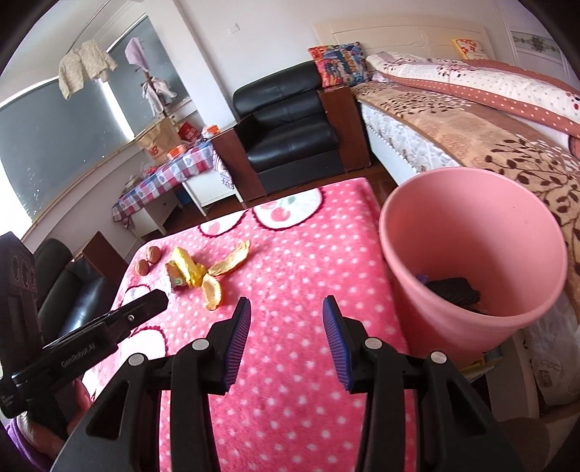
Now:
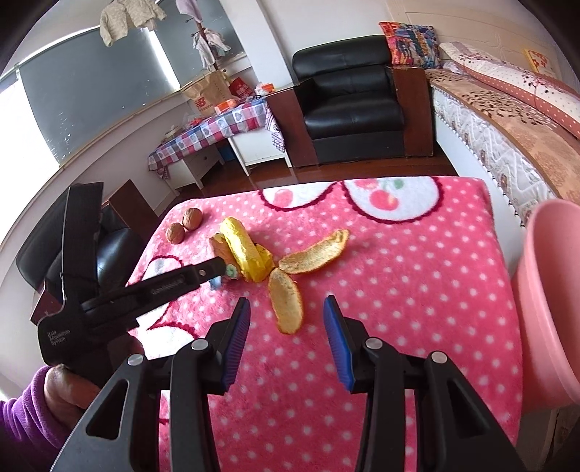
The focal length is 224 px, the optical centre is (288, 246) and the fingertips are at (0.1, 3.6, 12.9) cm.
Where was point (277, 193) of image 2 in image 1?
[210, 225]
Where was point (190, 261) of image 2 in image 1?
[154, 285]
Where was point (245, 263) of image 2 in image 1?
[188, 275]
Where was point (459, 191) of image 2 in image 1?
[339, 192]
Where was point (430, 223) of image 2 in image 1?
[312, 222]
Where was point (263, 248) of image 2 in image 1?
[200, 264]
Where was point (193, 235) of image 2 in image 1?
[156, 267]
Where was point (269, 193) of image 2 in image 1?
[204, 226]
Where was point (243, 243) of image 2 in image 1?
[186, 262]
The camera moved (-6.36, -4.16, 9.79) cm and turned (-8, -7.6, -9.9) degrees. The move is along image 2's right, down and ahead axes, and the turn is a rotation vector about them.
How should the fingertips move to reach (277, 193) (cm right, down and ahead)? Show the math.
In image 1: (210, 225)
Lens distortion: too large to triangulate
Estimated depth ≈ 30.5 cm
Right of the camera ≈ -1.5 cm
Down from the camera ≈ -7.4 cm
Offset = (right, down, depth) - fingertips = (-1.5, -7.4, 30.5) - (0.1, 3.6, 12.9) = (-1.6, -11.0, 17.6) cm
Is that point where the fingertips would close? no
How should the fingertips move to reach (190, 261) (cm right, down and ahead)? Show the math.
In image 1: (154, 285)
Lens distortion: noticeable, but triangulation still works here
With the camera's turn undone = (154, 285) rotated by (8, 7.6, 9.9) degrees = (191, 233)
Disparity in y = 233 - 261 = -28 px
Pixels from centre = 233 - 246 = -13 px
Depth = (focal length × move down - pixels from centre × move ahead) / disparity = (224 × (-4.16) - (-13) × 9.79) / (-28) = (-931.84 - (-127.27)) / (-28) = -804.57 / (-28) = 28.7 cm
Right of the camera ≈ -13.6 cm
Down from the camera ≈ 2.1 cm
Offset = (right, down, depth) - fingertips = (-13.6, 2.1, 28.7) - (0.1, 3.6, 12.9) = (-13.7, -1.5, 15.8) cm
Is that point where the fingertips would close? no
